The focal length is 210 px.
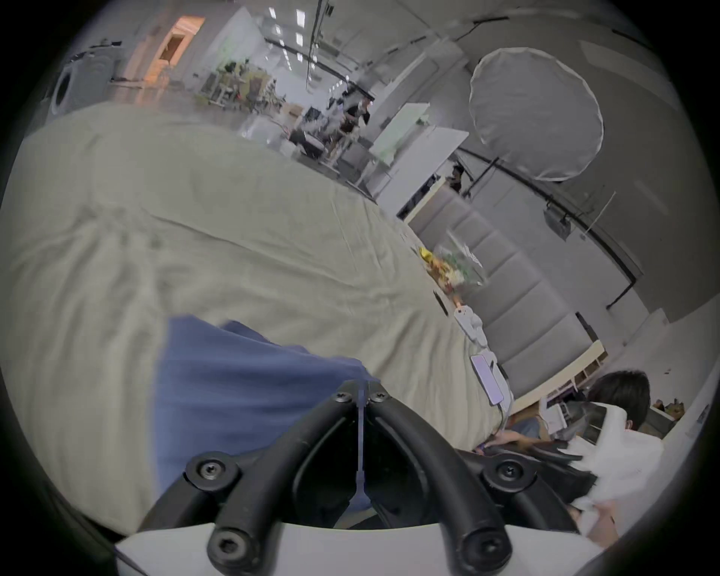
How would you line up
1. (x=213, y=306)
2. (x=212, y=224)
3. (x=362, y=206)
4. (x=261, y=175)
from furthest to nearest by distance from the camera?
(x=362, y=206) → (x=261, y=175) → (x=212, y=224) → (x=213, y=306)

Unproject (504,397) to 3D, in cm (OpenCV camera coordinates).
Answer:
(46.3, 34.9, 52.5)

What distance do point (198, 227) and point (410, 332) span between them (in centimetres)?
45.9

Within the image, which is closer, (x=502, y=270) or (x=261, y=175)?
(x=261, y=175)

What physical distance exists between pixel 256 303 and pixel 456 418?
0.406m

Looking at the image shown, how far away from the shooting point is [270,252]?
0.351 m

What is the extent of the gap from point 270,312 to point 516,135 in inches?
59.02

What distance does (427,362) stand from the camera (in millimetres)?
416

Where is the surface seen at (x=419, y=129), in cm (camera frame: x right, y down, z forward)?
(110.7, -299.3, 317.5)

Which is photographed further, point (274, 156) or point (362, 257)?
point (274, 156)

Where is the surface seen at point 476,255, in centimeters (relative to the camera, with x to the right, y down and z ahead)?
(52.6, -15.3, 87.3)

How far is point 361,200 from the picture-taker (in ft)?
3.617

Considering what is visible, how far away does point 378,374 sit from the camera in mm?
312

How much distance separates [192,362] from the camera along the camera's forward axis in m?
0.135

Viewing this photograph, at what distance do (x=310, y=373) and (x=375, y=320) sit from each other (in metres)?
0.232

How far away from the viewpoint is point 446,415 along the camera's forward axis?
1.083 feet

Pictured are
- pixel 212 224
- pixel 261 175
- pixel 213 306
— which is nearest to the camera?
pixel 213 306

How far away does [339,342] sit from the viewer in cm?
31.1

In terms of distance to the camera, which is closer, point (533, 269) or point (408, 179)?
point (533, 269)

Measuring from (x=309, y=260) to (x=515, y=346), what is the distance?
776 mm

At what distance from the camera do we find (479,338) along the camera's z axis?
693 mm

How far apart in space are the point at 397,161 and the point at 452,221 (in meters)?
3.083

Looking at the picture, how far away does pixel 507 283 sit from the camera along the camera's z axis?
2.401ft
